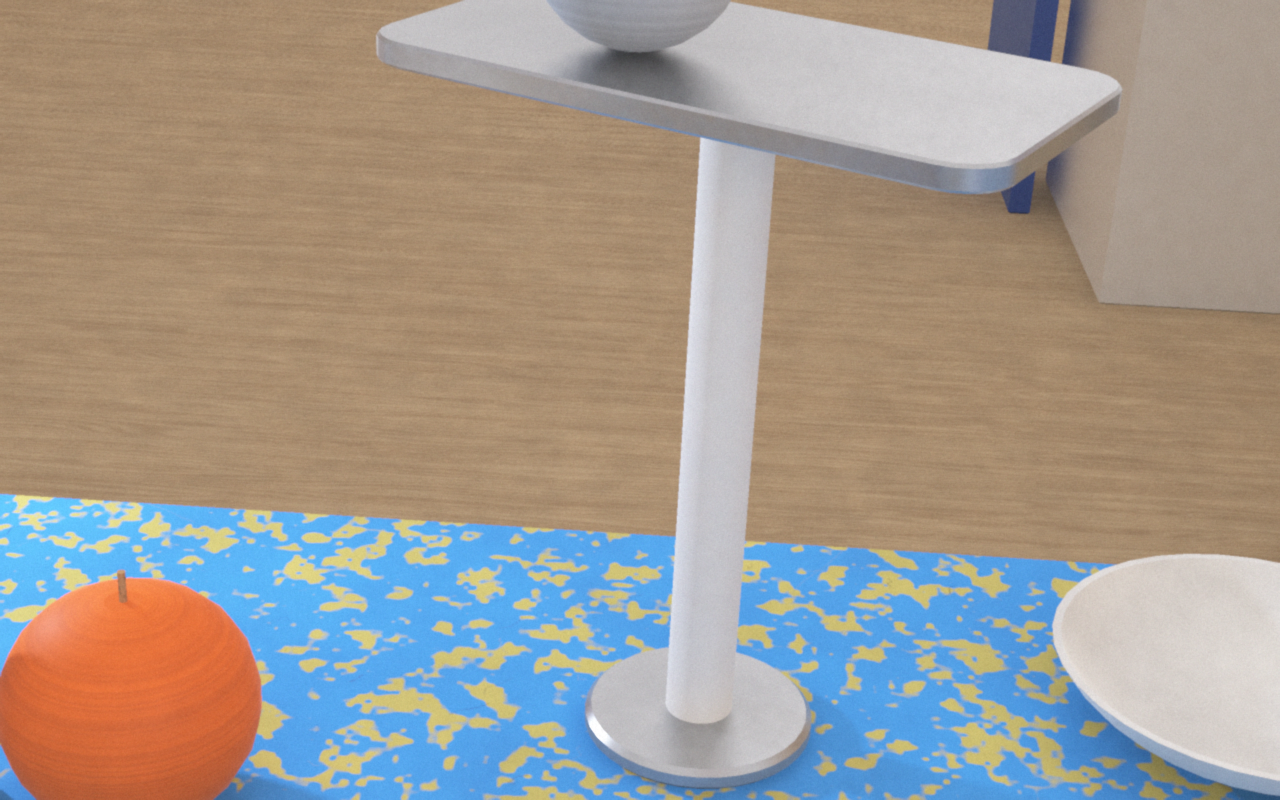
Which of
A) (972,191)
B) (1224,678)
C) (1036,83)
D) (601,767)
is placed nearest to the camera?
(972,191)

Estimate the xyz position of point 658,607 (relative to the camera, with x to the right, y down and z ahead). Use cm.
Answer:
(0.7, 7.9, 74.1)

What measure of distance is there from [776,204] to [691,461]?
2730 mm

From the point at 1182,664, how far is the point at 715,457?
0.21 meters

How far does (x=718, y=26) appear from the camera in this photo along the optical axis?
60.2 cm

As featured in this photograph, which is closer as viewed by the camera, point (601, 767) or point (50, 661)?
point (50, 661)

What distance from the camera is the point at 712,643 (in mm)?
646

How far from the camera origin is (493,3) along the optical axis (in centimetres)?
61.5

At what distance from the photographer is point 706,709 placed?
0.66 meters

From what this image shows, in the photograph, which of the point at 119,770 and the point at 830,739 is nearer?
the point at 119,770

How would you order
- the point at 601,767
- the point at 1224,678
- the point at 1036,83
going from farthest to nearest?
the point at 1224,678 > the point at 601,767 > the point at 1036,83

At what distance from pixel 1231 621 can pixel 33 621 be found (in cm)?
42.8

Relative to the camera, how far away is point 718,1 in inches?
21.67

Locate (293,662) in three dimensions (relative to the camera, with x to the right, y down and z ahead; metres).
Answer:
(-0.123, 0.093, 0.696)

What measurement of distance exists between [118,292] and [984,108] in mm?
2459

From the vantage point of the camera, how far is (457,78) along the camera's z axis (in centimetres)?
56.0

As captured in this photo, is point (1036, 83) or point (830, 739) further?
point (830, 739)

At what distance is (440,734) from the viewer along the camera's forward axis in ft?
2.17

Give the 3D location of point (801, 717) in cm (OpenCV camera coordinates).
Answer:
(5.5, 10.8, 66.5)

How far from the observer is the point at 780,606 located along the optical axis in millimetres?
746

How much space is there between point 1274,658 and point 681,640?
23.1 cm

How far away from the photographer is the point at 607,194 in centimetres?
332.6

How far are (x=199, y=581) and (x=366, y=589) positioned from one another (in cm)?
6.3
